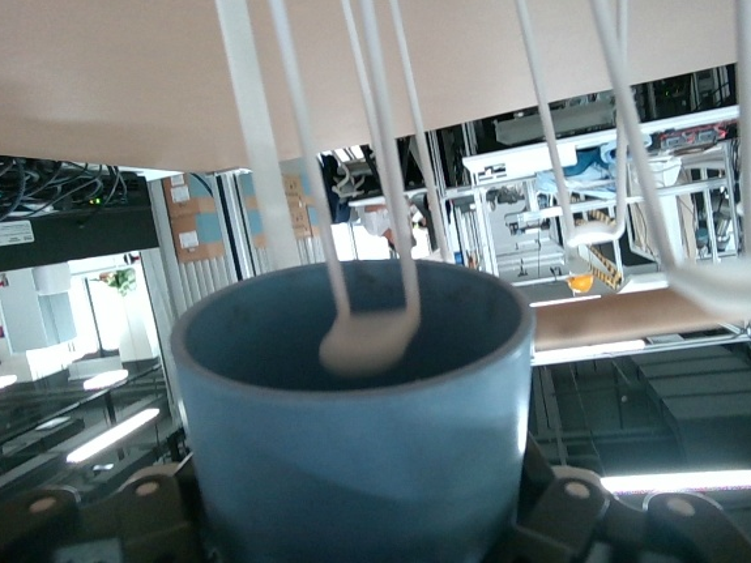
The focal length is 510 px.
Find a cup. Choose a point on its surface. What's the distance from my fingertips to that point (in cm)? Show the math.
Where the fingertips would meet: at (374, 446), depth ≈ 16.4 cm
Cup: at (357, 460), depth ≈ 9.2 cm
Ahead = object depth − fingertip depth = 9.2 − 16.4 = -7.2 cm
Right of the fingertips ≈ 0.1 cm
Down from the fingertips ≈ -2.5 cm
Straight-line distance = √(ahead² + right² + down²) = √((-7.2)² + 0.1² + (-2.5)²) = 7.6 cm
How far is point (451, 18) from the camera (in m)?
0.36
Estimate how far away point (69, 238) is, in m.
0.72
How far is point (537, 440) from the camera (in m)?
0.13
